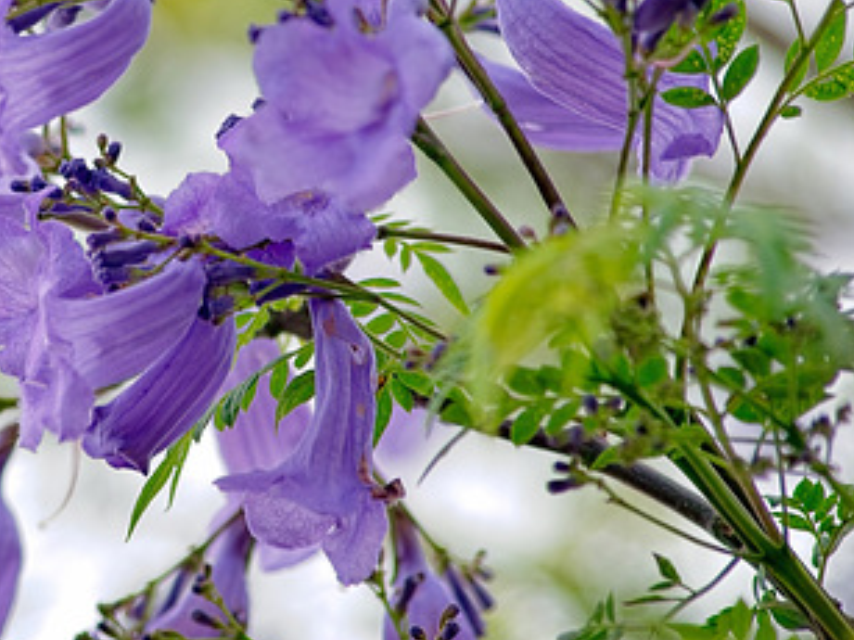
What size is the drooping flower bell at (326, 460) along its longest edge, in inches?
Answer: Probably 1.6 inches.
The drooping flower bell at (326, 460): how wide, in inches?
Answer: Close to 1.1 inches.
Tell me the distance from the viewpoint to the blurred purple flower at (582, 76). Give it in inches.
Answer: 14.6 inches from the camera.
